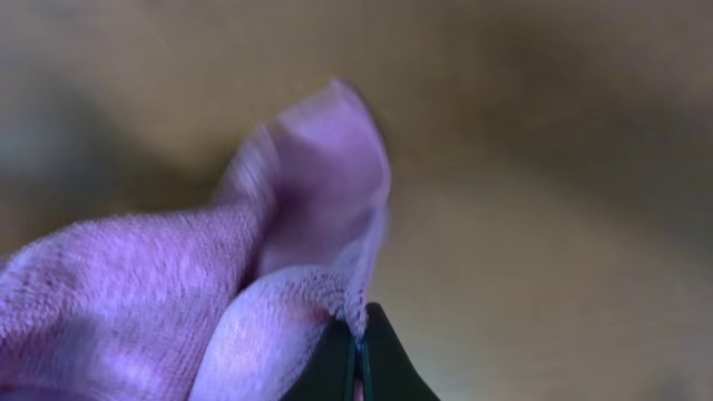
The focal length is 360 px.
Operator: How far would I have to move to get from the point at 21,91 to the point at 199,166 in a straight line? (Unit: cm) Round it.
Robot: 21
Operator: which of the point at 199,166 and the point at 74,29 does the camera see from farther away
Robot: point at 74,29
Operator: For this image, determine the depth of the point at 621,116. (Unit: cm) Round it.
Robot: 27
